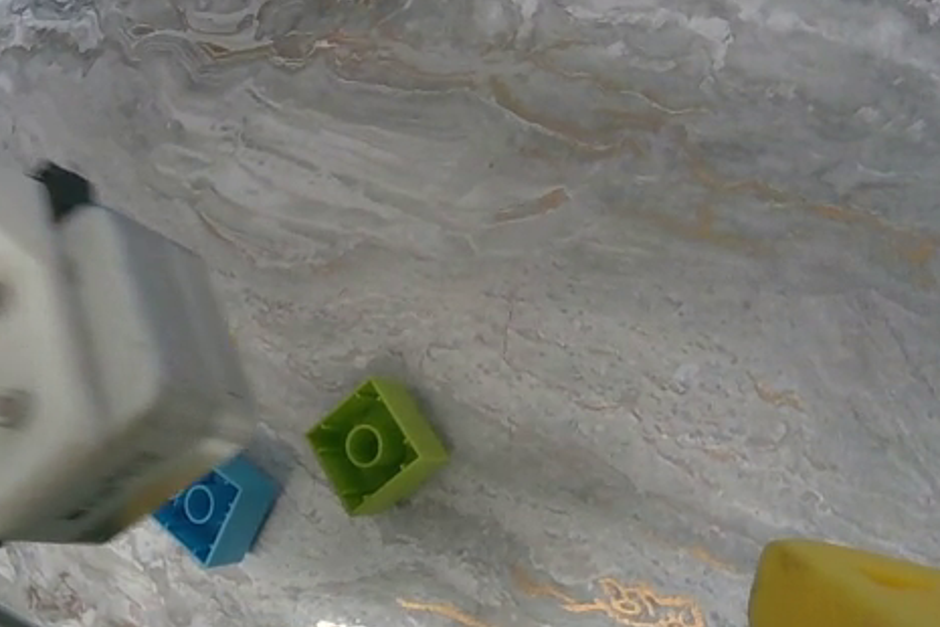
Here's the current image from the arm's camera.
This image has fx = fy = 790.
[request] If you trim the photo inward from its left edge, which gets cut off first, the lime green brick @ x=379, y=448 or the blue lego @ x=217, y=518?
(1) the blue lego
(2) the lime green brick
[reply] 1
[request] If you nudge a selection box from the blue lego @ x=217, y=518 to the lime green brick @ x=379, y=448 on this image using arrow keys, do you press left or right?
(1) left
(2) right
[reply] 2
